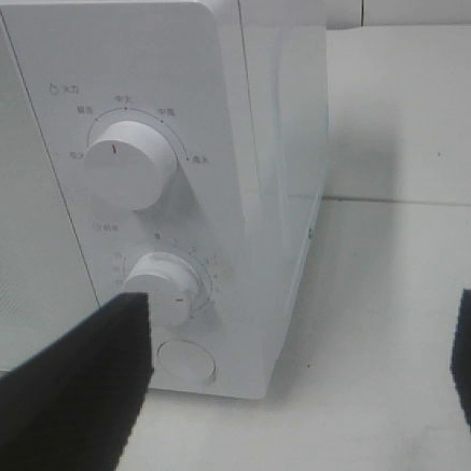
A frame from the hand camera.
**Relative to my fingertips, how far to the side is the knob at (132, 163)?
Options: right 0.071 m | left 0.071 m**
left 0.071 m

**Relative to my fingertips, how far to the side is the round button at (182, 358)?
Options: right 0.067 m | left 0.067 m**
left 0.067 m

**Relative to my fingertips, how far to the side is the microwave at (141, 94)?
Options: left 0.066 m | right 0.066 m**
left 0.066 m

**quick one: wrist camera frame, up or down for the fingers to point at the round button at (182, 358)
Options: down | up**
down

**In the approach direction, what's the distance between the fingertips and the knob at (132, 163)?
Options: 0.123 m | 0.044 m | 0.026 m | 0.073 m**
0.123 m

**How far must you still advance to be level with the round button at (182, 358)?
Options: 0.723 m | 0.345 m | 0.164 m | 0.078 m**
0.164 m

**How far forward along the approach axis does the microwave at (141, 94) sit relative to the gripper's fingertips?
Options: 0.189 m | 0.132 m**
0.132 m

